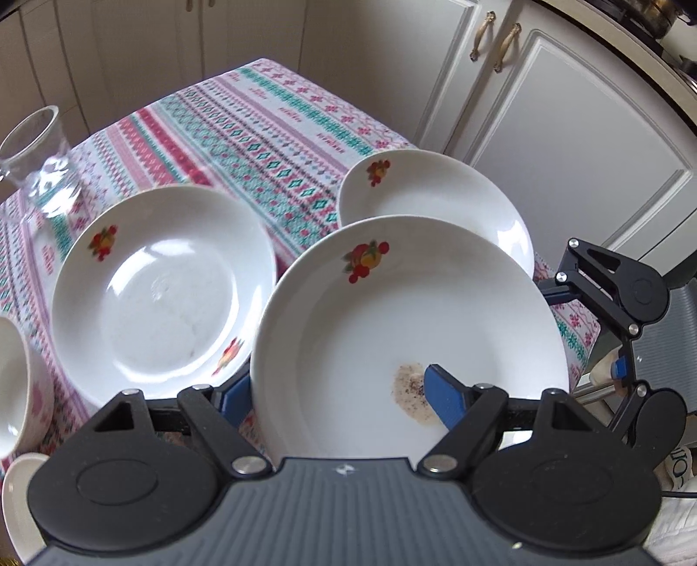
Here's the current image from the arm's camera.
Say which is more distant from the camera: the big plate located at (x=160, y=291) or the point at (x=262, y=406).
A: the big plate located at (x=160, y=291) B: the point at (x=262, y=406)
A: the big plate located at (x=160, y=291)
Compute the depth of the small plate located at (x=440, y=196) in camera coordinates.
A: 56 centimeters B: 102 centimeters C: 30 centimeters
C: 30 centimeters
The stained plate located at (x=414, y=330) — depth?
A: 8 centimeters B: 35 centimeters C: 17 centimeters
C: 17 centimeters
